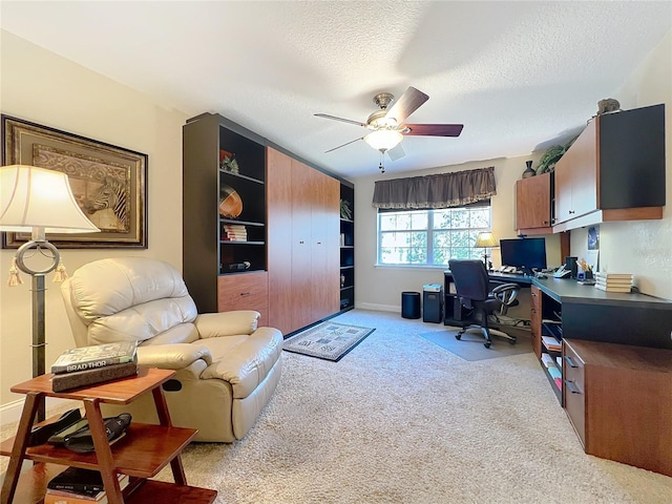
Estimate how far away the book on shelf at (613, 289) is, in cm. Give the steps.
Opposite edges: (594, 286), (631, 288)
Physical size ≈ 26.5 cm
Size in pixels = √((631 - 594)² + (288 - 286)²) = 37 px
Focal length ≈ 280 px
Distance from the camera = focal length × physical size / size in pixels = 280 × 26.5 / 37 = 200.5 cm
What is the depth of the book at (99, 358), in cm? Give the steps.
Opposite edges: (51, 365), (136, 351)
Physical size ≈ 34.3 cm
Size in pixels = √((136 - 51)² + (365 - 351)²) = 86 px
Distance from the camera = focal length × physical size / size in pixels = 280 × 34.3 / 86 = 111.7 cm
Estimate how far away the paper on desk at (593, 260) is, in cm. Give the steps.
Opposite edges: (594, 249), (594, 272)
Physical size ≈ 22.0 cm
Size in pixels = 272 - 249 = 23 px
Distance from the camera = focal length × physical size / size in pixels = 280 × 22.0 / 23 = 267.8 cm
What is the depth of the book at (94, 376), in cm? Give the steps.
Opposite edges: (51, 385), (137, 369)
Physical size ≈ 33.2 cm
Size in pixels = √((137 - 51)² + (385 - 369)²) = 87 px
Distance from the camera = focal length × physical size / size in pixels = 280 × 33.2 / 87 = 106.9 cm
